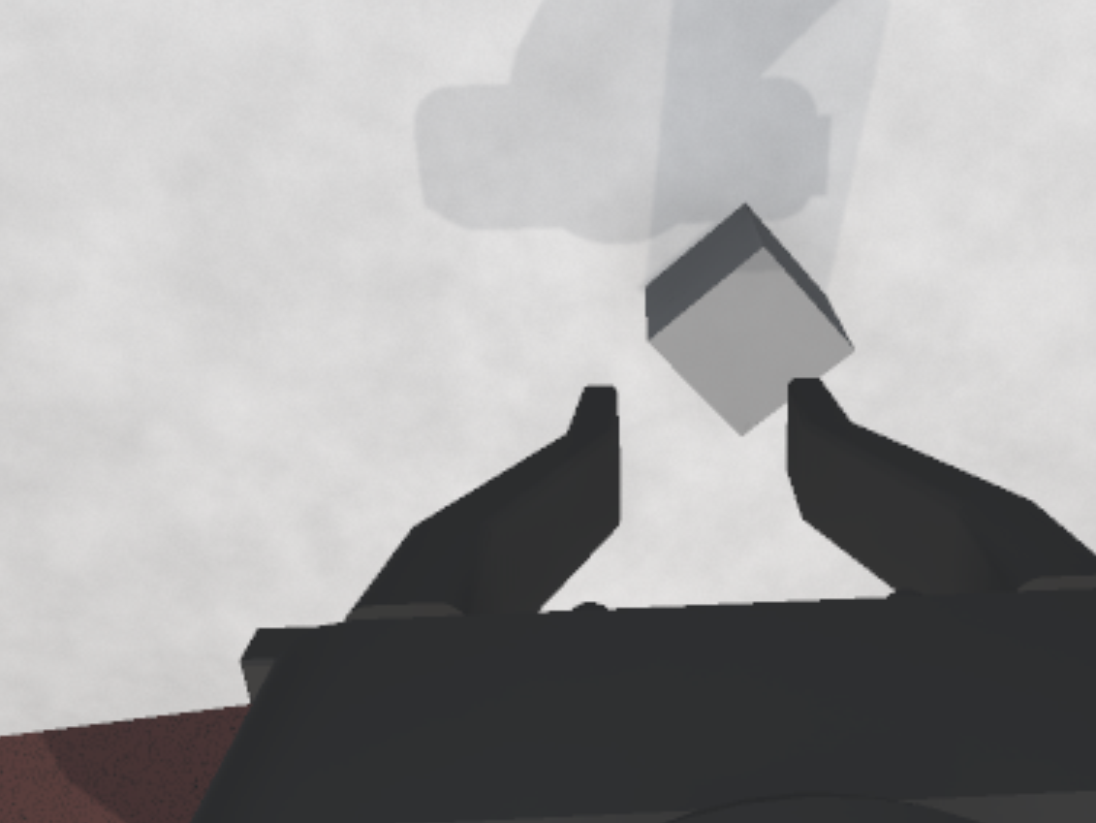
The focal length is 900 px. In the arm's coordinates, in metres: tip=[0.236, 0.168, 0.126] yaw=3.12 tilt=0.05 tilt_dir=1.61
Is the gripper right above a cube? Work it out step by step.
Cube: pixel (742, 321)
Spot straight below the gripper: (668, 195)
Error right in the image ≈ 0.021 m
Error up in the image ≈ -0.028 m
Image right, in the arm's axes = (cos(yaw), sin(yaw)) = (cos(3.12), sin(3.12)) = (-1.000, 0.022)
Image up, in the arm's axes = (-sin(yaw), cos(yaw)) = (-0.022, -1.000)
Move = error right × image right + error up × image up = 0.021 × (-1.000, 0.022) + (-0.028) × (-0.022, -1.000) = (-0.020, 0.028) m
Target = tip + move = (0.236, 0.168) + (-0.020, 0.028) = (0.216, 0.196) m
Distance to move = √((-0.020)² + 0.028²) = 0.034 m
Lined up (within 0.02 m)? 0.034 ≥ 0.02, so no
